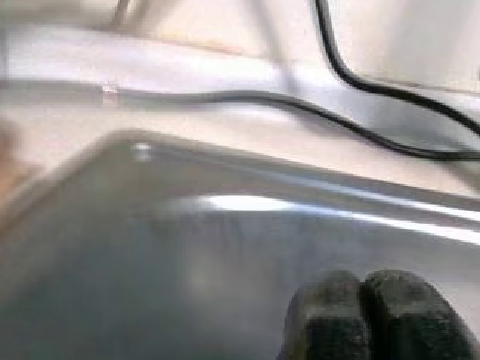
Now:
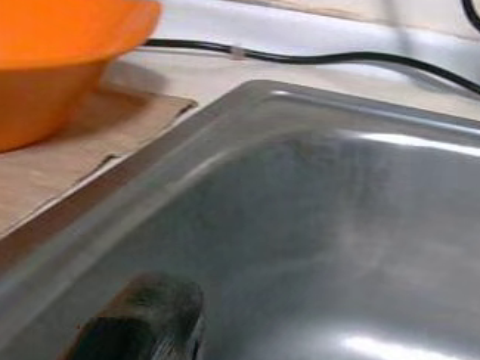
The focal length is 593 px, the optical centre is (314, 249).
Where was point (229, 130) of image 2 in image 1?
[74, 203]
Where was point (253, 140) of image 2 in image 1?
[99, 216]
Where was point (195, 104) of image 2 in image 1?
[40, 168]
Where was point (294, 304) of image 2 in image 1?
out of view
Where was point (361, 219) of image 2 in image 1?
[236, 287]
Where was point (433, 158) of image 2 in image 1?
[308, 223]
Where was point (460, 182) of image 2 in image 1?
[338, 247]
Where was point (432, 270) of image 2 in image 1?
hidden
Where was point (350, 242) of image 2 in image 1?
[227, 311]
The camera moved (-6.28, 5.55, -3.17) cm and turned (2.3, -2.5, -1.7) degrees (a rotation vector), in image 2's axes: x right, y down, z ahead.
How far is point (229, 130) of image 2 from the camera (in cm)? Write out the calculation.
Same point in image 1: (74, 203)
Lens distortion: small
With the camera's turn undone = (74, 203) rotated by (-2.3, 2.5, 1.7) degrees = (105, 221)
Parallax in x = 105 - 229 = -124 px
Pixels from centre = 105 - 314 = -209 px
Depth = (focal length * move right - pixels from centre * move ahead) / parallax = (593 * (-6.28) - (-209) * (-3.17)) / (-124) = (-3724.04 - 662.53) / (-124) = -4386.57 / (-124) = 35.4 cm
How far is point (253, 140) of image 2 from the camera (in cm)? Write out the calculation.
Same point in image 1: (99, 216)
Lens distortion: small
With the camera's turn undone = (99, 216) rotated by (-2.3, 2.5, 1.7) degrees = (129, 234)
Parallax in x = 129 - 253 = -124 px
Pixels from centre = 129 - 314 = -185 px
Depth = (focal length * move right - pixels from centre * move ahead) / parallax = (593 * (-6.28) - (-185) * (-3.17)) / (-124) = (-3724.04 - 586.45) / (-124) = -4310.49 / (-124) = 34.8 cm
